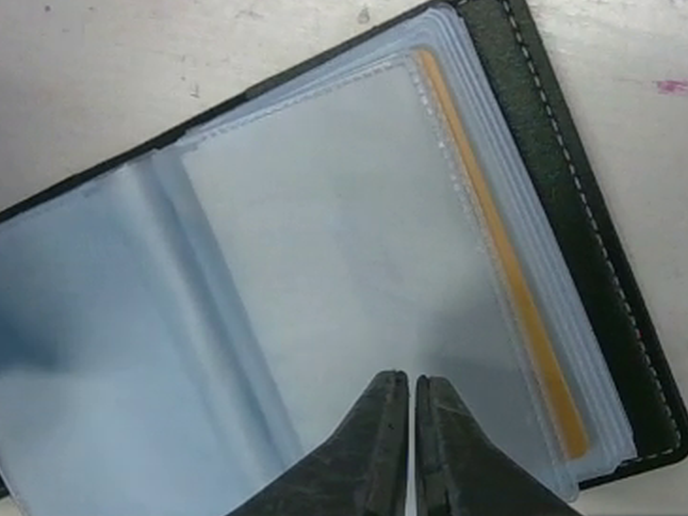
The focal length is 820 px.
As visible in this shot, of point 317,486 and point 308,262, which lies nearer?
point 317,486

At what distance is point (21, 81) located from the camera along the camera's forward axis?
0.621ft

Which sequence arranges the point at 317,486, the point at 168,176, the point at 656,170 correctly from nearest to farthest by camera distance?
the point at 317,486, the point at 656,170, the point at 168,176

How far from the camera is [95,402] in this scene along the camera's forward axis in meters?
0.192

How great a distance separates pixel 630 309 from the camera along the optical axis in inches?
6.29

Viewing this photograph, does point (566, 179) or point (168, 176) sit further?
point (168, 176)

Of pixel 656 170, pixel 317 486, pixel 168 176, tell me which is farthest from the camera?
pixel 168 176

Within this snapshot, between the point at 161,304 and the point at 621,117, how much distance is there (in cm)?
10.4

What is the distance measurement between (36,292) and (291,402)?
0.063m

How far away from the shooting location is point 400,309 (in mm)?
168

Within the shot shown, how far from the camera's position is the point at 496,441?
168 mm

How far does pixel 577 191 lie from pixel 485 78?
0.028m

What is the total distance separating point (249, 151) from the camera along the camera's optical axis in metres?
0.169

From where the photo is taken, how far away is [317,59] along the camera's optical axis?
169 millimetres

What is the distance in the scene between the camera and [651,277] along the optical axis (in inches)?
6.26

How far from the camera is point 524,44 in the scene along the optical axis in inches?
6.03

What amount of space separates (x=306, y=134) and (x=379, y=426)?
0.236 ft

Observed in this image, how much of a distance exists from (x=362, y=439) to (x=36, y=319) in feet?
0.368

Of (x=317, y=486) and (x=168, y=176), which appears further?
(x=168, y=176)

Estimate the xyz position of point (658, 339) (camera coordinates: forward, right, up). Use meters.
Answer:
(0.161, 0.064, -0.017)

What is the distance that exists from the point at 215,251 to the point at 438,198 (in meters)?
0.049

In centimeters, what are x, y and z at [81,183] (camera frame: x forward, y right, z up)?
(18.5, -5.6, 1.6)

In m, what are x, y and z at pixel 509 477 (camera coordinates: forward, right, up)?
(0.091, 0.019, -0.025)
